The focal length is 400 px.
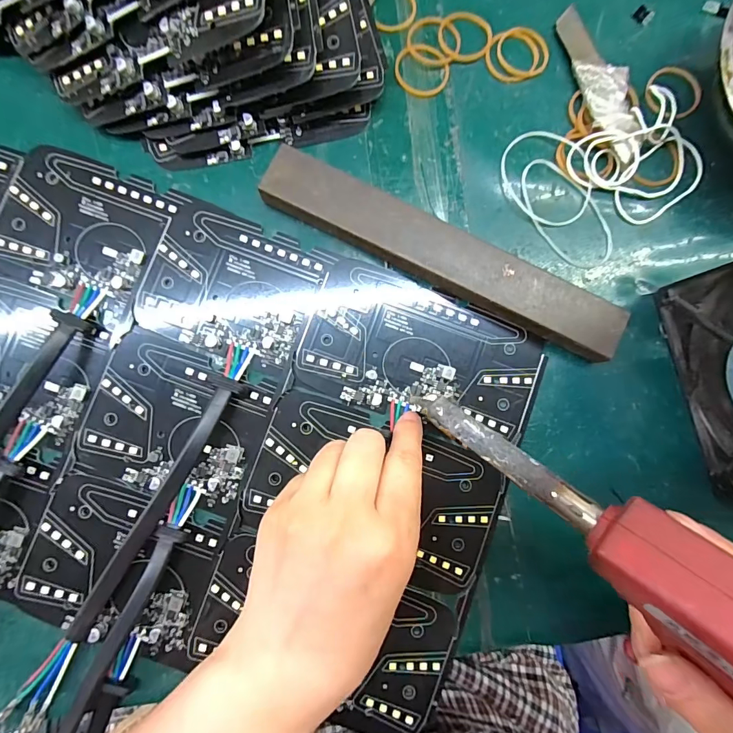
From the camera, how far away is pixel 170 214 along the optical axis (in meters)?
0.23

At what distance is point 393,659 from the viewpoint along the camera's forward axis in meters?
0.21

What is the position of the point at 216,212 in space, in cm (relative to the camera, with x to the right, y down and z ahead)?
(-8.6, -8.8, 23.2)

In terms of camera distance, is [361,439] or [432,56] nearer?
[361,439]

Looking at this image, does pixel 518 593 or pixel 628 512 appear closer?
pixel 628 512

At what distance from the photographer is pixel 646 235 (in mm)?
237

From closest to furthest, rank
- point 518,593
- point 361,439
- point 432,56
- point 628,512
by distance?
point 628,512 < point 361,439 < point 518,593 < point 432,56

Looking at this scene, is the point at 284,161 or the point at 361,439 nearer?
the point at 361,439

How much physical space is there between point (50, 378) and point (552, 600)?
0.30 metres

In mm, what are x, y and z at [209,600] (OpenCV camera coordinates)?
(-83, 123, 212)

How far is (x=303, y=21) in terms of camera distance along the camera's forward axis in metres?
0.21

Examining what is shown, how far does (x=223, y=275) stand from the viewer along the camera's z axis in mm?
228

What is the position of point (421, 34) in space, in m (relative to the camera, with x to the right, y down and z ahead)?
(0.032, -0.197, 0.241)

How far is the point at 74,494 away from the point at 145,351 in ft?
0.28

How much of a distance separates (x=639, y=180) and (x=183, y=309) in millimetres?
275

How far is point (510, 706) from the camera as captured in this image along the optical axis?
0.31m

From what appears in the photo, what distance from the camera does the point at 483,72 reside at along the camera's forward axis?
0.24 m

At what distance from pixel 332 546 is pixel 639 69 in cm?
31.5

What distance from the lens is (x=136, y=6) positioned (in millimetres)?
206

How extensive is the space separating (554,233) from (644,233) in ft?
0.18

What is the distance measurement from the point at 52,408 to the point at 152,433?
0.06m

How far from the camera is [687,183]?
23.7 centimetres

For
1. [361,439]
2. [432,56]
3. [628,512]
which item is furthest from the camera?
[432,56]
